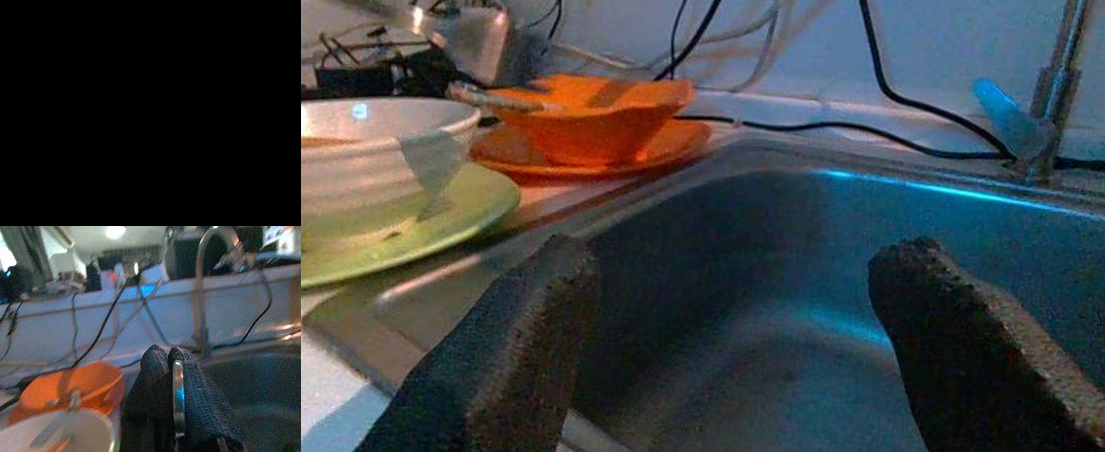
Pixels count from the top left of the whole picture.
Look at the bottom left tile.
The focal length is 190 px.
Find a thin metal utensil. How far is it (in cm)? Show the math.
Position in the image: (178, 400)
Endpoints: (177, 359), (179, 437)
Span in the image = √((179 - 177)² + (437 - 359)²) = 78 px
Actual span ≈ 2.7 cm
Depth = focal length · actual span / span in the image = 190 · 2.7 / 78 = 6.6 cm
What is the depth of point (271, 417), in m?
0.524
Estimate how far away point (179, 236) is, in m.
0.654
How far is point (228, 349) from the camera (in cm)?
60.1
